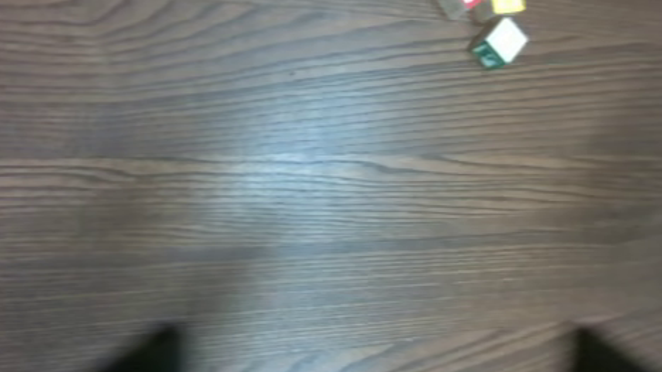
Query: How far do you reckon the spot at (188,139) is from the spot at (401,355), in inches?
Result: 9.9 inches
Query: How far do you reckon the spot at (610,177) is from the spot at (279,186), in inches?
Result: 13.2 inches
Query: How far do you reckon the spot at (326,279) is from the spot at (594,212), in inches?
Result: 11.0 inches
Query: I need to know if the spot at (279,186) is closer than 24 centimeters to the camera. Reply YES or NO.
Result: NO
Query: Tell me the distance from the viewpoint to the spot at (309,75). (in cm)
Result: 37.9 centimeters
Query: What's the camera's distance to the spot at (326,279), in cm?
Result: 38.1 centimeters
